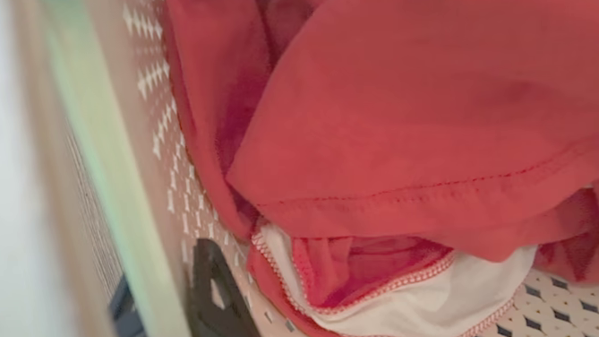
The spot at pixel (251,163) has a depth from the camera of 142 millimetres.
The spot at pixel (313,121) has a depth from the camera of 136 millimetres.
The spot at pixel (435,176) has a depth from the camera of 150 millimetres.
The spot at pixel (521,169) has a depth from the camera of 151 millimetres.
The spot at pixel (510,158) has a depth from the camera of 150 millimetres.
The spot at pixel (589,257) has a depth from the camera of 194 millimetres.
